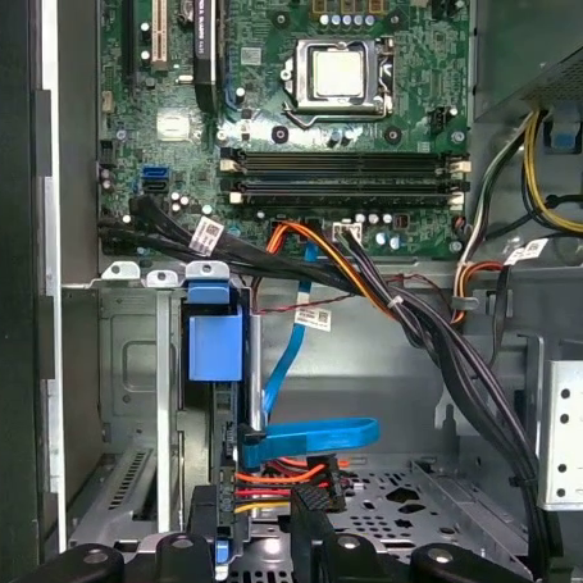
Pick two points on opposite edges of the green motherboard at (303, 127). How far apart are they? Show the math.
Real span ~ 24.6 cm
Edges: (101, 126), (468, 129)
Span in pixels = sqrt((468 - 101)**2 + (129 - 126)**2) = 367 px
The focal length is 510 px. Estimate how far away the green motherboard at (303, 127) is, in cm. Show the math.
Depth = focal length * real span / span in pixels = 510 * 24.6 / 367 = 34.2 cm
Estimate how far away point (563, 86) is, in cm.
28.7
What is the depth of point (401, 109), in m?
0.337
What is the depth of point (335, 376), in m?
0.365
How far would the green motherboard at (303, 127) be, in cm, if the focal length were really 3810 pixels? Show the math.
Depth = focal length * real span / span in pixels = 3810 * 24.6 / 367 = 255.4 cm
